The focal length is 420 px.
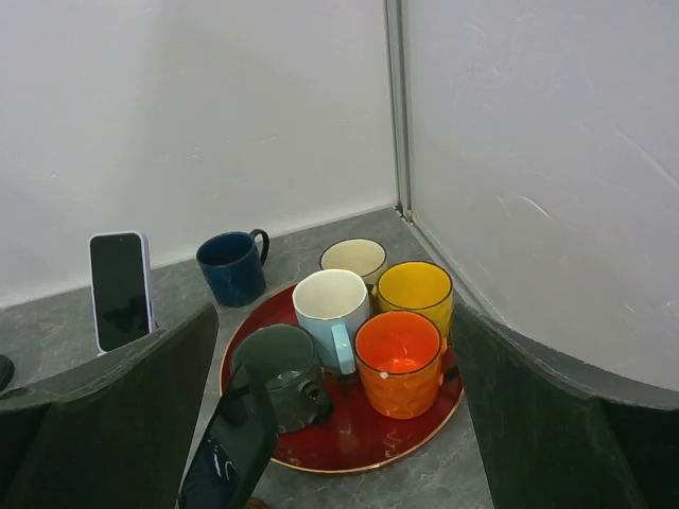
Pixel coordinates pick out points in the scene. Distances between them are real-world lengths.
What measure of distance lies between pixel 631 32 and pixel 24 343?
0.837m

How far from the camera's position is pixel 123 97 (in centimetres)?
63.0

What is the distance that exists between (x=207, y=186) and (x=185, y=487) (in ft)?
1.706

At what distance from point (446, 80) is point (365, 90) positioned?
0.186 metres

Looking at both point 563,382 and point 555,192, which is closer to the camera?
point 563,382

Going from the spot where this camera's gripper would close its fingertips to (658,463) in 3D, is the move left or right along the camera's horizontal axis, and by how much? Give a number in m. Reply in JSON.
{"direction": "right", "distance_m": 0.046}

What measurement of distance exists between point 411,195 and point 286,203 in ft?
0.798

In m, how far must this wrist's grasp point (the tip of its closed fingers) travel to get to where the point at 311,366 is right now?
0.283

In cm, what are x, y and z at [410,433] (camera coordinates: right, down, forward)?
(7.5, 18.4, 42.9)

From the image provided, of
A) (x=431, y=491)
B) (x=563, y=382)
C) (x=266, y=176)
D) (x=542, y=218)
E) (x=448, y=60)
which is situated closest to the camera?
(x=563, y=382)

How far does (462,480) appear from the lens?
39.2 cm

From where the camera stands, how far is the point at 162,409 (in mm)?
103

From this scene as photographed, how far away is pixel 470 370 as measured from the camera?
0.127 meters

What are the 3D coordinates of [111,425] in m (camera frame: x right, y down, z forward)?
(-0.044, 0.033, 0.080)

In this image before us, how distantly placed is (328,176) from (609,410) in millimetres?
746

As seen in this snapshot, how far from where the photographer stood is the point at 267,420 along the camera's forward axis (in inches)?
10.26

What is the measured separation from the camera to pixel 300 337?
1.485 feet

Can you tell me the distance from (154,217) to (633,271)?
0.708 m

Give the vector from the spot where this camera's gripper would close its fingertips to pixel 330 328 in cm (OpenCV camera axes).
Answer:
(-0.5, 5.4, 28.1)

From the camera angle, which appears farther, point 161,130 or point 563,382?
point 161,130

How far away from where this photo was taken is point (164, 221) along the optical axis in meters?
0.752

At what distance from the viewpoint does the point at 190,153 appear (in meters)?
0.701

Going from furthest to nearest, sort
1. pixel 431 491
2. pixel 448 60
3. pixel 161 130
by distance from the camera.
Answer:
pixel 161 130 > pixel 448 60 > pixel 431 491

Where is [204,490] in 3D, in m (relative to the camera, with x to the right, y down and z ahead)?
(-0.100, 0.175, 0.307)

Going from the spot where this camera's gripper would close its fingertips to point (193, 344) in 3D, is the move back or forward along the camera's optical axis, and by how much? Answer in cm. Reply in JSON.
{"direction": "back", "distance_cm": 2.4}

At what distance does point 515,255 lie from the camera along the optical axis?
51.3cm

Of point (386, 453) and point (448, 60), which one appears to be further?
point (448, 60)
